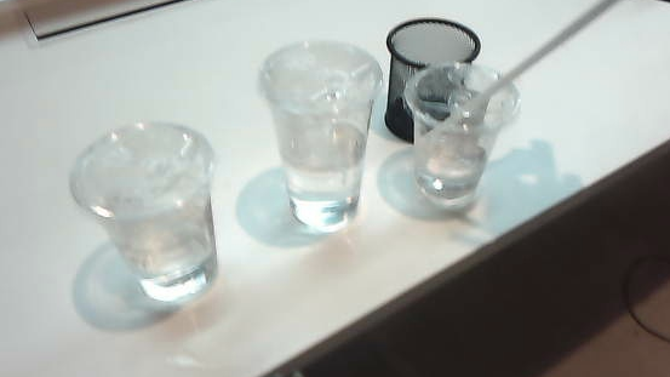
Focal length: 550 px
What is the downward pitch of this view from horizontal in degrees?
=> 46
